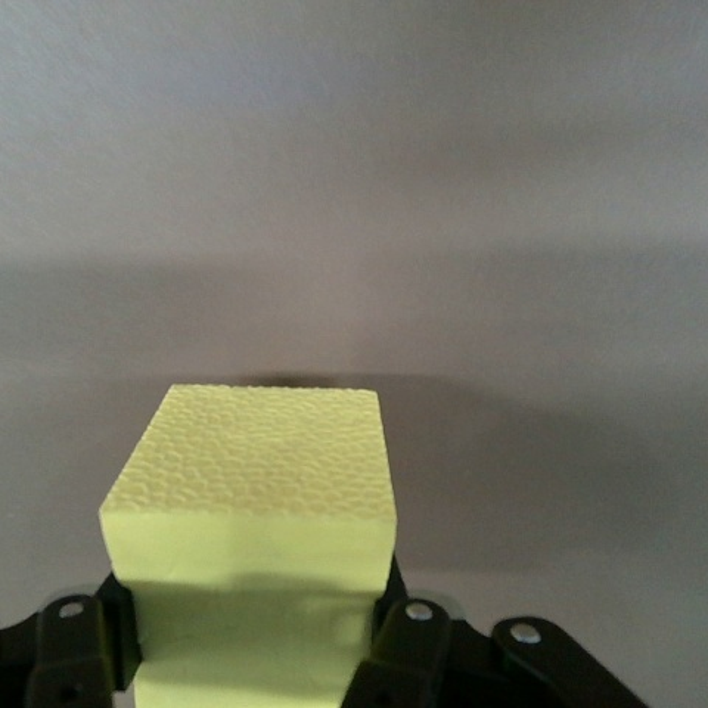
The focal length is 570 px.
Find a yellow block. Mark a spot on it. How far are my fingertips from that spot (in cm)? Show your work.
Where the fingertips would meet: pixel (263, 576), depth ≈ 16.4 cm
Yellow block: pixel (247, 515), depth ≈ 11.4 cm
Ahead = object depth - fingertip depth = 11.4 - 16.4 = -5.0 cm
Right of the fingertips ≈ 0.0 cm
Down from the fingertips ≈ -3.1 cm
Total distance = √(ahead² + right² + down²) = √((-5.0)² + 0.0² + (-3.1)²) = 5.9 cm
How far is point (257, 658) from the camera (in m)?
0.13
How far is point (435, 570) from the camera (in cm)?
22.2
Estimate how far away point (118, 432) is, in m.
0.21
